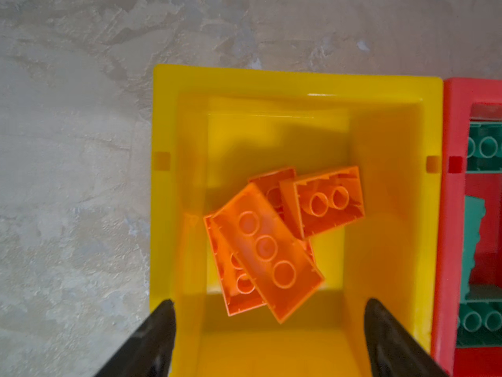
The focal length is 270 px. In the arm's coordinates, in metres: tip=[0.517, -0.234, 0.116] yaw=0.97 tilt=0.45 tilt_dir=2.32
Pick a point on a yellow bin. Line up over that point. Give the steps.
Yellow bin: at (237, 123)
Going straight down, the gripper lands at: (256, 256)
Error right in the picture ≈ -0.009 m
Error up in the picture ≈ 0.071 m
Picture right, in the arm's axes = (cos(yaw), sin(yaw)) = (cos(0.97), sin(0.97)) = (0.565, 0.825)
Picture up, in the arm's axes = (-sin(yaw), cos(yaw)) = (-0.825, 0.565)
Move = error right * picture right + error up * picture up = -0.009 * (0.565, 0.825) + 0.071 * (-0.825, 0.565) = (-0.064, 0.033) m
Goal = tip + move = (0.517, -0.234) + (-0.064, 0.033) = (0.453, -0.201) m
Length of the move = sqrt((-0.064)^2 + 0.033^2) = 0.072 m
Lined up already (within 0.02 m)? 0.072 >= 0.02, so no
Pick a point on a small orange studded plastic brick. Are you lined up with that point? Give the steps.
Small orange studded plastic brick: at (285, 274)
Going straight down, the gripper lands at: (256, 256)
Error right in the picture ≈ 0.016 m
Error up in the picture ≈ -0.010 m
Picture right, in the arm's axes = (cos(yaw), sin(yaw)) = (cos(0.97), sin(0.97)) = (0.565, 0.825)
Picture up, in the arm's axes = (-sin(yaw), cos(yaw)) = (-0.825, 0.565)
Move = error right * picture right + error up * picture up = 0.016 * (0.565, 0.825) + (-0.010) * (-0.825, 0.565) = (0.017, 0.008) m
Goal = tip + move = (0.517, -0.234) + (0.017, 0.008) = (0.534, -0.226) m
Length of the move = sqrt(0.017^2 + 0.008^2) = 0.019 m
Lined up (within 0.02 m)? 0.019 < 0.02, so yes
